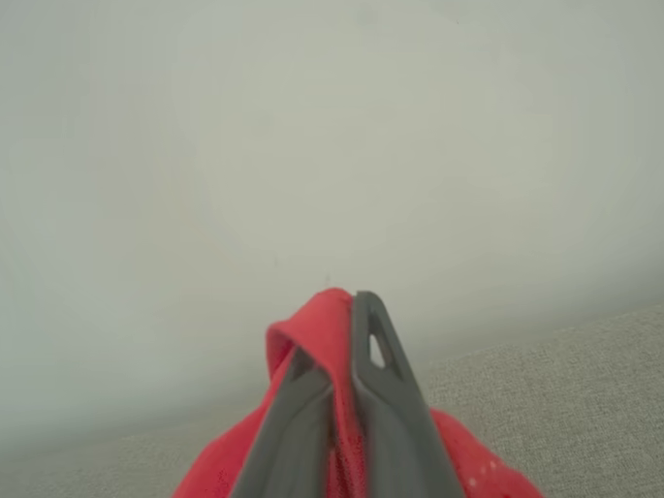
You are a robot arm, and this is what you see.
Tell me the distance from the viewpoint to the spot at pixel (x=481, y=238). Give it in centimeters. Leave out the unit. 39.8
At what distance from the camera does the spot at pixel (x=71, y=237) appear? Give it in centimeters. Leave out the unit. 44.6
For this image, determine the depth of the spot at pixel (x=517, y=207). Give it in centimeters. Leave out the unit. 38.3
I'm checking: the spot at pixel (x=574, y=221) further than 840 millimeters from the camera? no
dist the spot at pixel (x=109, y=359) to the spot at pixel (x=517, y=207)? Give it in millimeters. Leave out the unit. 434
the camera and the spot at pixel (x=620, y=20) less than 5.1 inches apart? no
